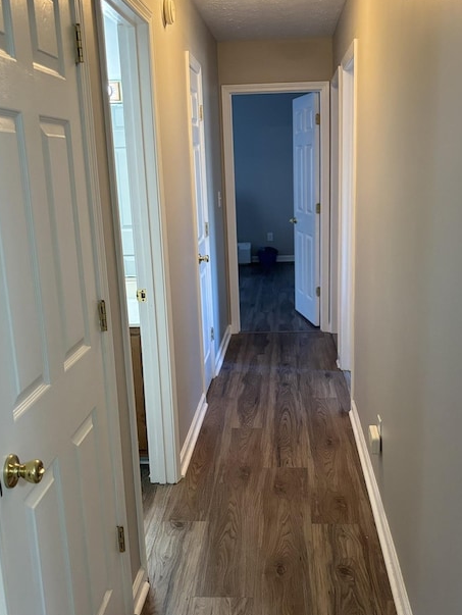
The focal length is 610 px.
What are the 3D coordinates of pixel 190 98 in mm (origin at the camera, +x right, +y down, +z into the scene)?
(-230, -1189, 3566)

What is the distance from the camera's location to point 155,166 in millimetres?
2646

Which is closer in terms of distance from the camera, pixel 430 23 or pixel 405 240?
pixel 430 23

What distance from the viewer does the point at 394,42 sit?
2134 mm

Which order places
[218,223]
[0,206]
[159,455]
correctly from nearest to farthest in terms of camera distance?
[0,206] < [159,455] < [218,223]

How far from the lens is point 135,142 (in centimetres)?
262

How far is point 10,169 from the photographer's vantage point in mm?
1249

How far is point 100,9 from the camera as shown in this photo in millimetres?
1867

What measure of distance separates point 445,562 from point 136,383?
1.91m

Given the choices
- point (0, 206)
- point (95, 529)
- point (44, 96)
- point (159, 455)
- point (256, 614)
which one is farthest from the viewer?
point (159, 455)

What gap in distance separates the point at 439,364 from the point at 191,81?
2.76 metres

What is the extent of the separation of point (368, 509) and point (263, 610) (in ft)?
2.63

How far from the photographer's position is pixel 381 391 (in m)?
2.52

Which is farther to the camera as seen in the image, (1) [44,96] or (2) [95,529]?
(2) [95,529]

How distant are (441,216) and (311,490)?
1788mm

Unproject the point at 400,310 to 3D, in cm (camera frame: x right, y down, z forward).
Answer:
(57, 1, 205)

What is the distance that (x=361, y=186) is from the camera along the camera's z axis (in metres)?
3.16

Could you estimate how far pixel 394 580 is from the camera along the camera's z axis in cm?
213

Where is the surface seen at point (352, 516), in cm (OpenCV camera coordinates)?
(53, 92, 265)

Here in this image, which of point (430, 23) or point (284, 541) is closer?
point (430, 23)

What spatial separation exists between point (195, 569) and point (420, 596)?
0.93 metres

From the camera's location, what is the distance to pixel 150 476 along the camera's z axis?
303cm

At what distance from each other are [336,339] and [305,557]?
3010mm
